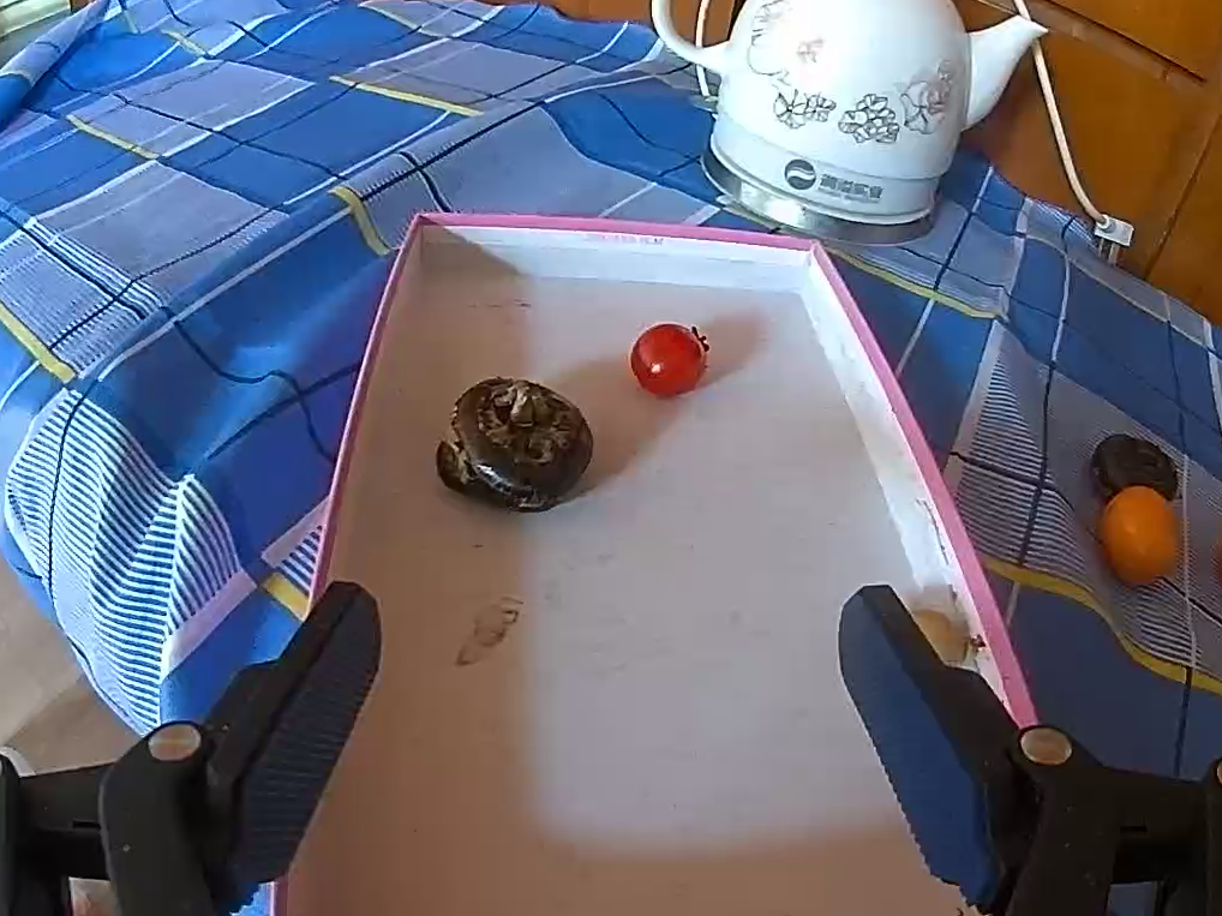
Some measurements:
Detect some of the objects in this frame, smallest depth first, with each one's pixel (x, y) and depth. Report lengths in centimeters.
orange fruit: [1138, 530], 22.7 cm
red cherry tomato: [666, 359], 27.1 cm
kettle power base: [782, 208], 40.4 cm

